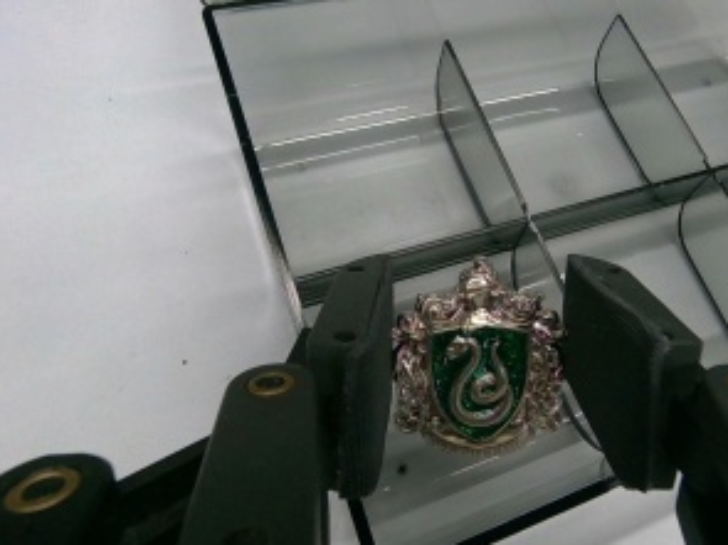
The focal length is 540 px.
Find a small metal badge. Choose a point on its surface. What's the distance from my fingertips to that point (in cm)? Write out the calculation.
Where the fingertips would meet: pixel (489, 305), depth ≈ 11.2 cm
Small metal badge: pixel (479, 334), depth ≈ 9.4 cm
Ahead = object depth - fingertip depth = 9.4 - 11.2 = -1.8 cm
Right of the fingertips ≈ -0.3 cm
Down from the fingertips ≈ 0.5 cm
Total distance = √(ahead² + right² + down²) = √((-1.8)² + (-0.3)² + 0.5²) = 1.9 cm
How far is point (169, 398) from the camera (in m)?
0.128
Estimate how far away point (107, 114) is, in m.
0.152
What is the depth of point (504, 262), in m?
0.147
